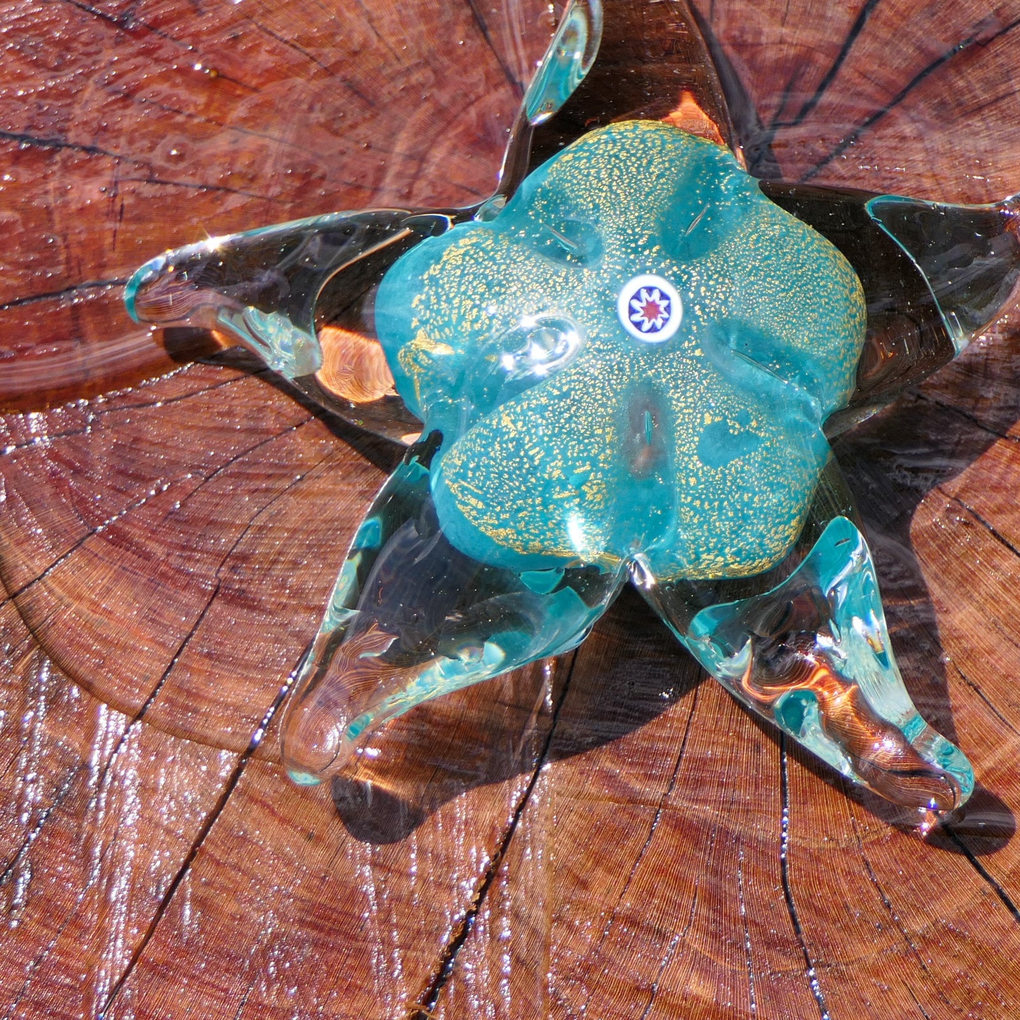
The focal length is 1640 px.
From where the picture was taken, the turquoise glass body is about 21 cm away.
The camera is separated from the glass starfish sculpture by 21 cm.
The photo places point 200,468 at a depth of 23 cm.
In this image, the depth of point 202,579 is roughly 23 cm.
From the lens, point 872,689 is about 22 cm away.
